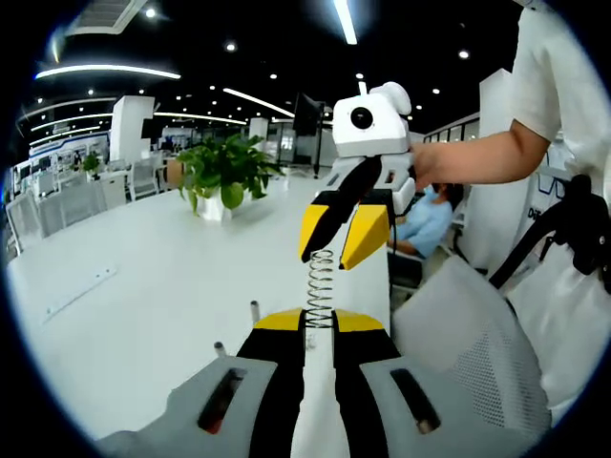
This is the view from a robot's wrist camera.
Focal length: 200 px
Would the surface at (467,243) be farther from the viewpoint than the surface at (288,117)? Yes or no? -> No
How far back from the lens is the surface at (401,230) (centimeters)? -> 109.1 centimetres
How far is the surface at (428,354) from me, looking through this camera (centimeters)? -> 20.1 centimetres
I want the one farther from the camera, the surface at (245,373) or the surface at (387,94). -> The surface at (387,94)
